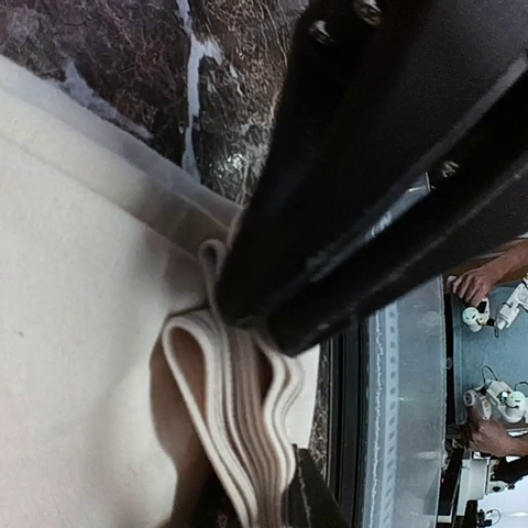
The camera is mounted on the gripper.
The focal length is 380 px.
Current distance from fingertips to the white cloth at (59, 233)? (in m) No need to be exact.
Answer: 0.08
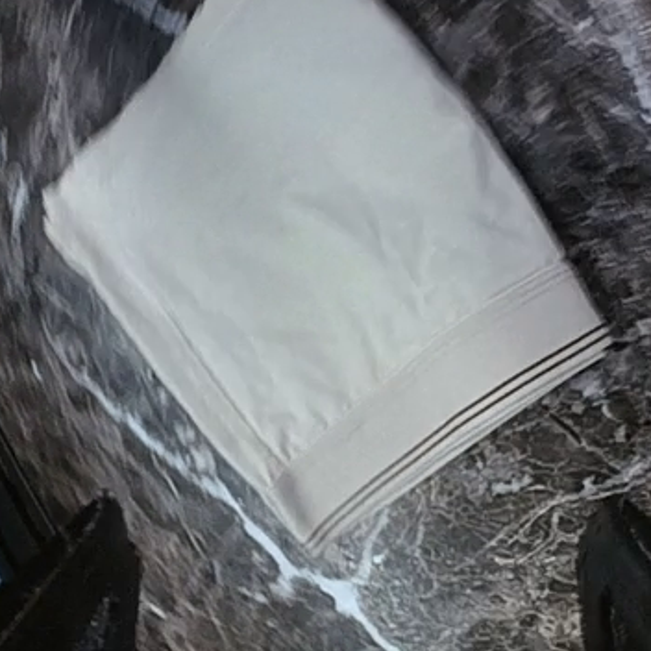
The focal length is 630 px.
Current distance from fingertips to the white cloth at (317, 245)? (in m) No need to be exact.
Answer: 0.17
